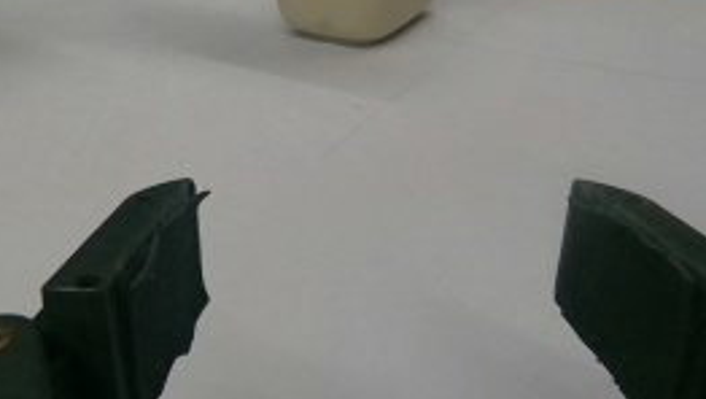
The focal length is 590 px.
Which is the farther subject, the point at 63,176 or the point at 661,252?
the point at 63,176

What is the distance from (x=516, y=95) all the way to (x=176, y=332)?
0.756ft

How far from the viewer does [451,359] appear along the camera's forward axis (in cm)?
16.3

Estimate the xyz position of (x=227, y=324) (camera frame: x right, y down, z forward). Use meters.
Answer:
(-0.039, 0.039, 0.179)

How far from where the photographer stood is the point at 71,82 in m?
0.336

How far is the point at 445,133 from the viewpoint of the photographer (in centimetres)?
25.9

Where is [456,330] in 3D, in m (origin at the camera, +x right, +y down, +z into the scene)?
(0.030, 0.038, 0.171)

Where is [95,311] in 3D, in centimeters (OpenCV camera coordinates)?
(-3.1, 1.3, 6.9)

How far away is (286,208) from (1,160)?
0.493ft

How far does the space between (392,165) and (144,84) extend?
0.166 m

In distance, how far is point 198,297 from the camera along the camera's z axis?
102 millimetres

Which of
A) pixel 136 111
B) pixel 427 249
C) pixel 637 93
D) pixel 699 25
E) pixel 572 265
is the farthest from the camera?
pixel 699 25

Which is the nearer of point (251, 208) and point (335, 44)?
point (251, 208)

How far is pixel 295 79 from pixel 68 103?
0.125 meters

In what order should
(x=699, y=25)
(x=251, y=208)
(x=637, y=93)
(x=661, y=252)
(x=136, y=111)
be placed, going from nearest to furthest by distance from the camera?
(x=661, y=252)
(x=251, y=208)
(x=637, y=93)
(x=136, y=111)
(x=699, y=25)

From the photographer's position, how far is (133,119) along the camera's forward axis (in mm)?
293

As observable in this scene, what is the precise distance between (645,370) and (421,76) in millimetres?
240

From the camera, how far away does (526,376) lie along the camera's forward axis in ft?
0.518

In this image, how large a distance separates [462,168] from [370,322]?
0.286ft

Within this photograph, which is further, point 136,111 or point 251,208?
point 136,111

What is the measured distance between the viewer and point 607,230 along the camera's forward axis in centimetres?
9.1

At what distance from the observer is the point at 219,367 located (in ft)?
0.544

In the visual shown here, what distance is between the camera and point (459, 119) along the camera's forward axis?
0.879ft
